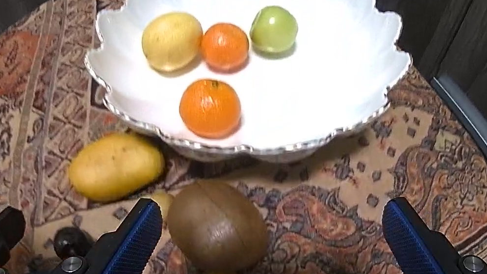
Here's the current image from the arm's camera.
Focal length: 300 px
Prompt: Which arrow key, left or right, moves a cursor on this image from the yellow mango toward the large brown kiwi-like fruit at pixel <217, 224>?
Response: Right.

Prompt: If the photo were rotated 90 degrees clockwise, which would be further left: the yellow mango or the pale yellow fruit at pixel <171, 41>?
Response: The yellow mango.

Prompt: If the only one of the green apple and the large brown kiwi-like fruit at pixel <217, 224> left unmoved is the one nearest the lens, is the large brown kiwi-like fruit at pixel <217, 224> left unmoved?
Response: Yes.

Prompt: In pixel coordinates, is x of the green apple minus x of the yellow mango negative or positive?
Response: Positive.

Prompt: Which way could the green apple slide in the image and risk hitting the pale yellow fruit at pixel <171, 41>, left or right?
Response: Left.

